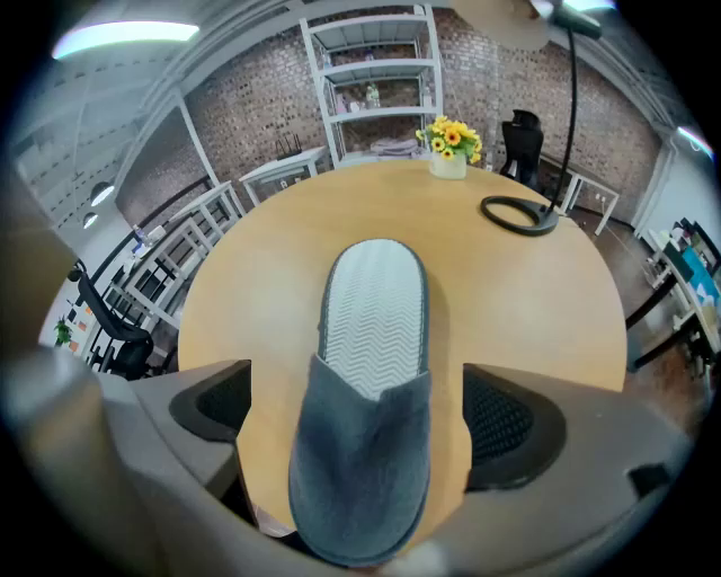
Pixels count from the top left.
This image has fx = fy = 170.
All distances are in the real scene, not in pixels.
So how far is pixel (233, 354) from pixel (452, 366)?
About 10.3 inches
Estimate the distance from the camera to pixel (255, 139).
About 70.6 inches
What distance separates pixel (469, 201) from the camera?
About 13.6 inches
